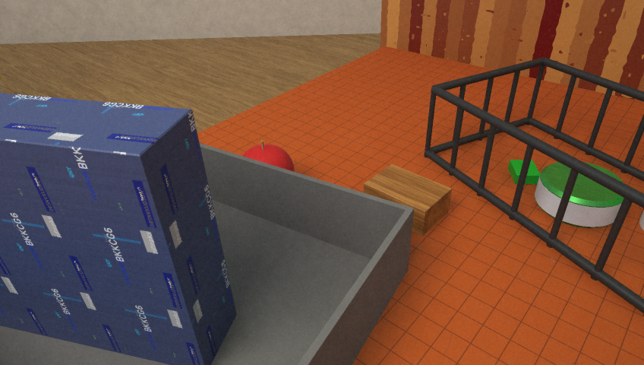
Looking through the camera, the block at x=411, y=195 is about 47.3 centimeters away.
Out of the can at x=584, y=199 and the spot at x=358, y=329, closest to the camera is the spot at x=358, y=329.
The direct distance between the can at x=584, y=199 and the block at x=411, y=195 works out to 17.1 centimeters.
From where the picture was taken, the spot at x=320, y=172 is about 57.5 centimeters away.
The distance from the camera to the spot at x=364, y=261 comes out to 43.8 centimeters.
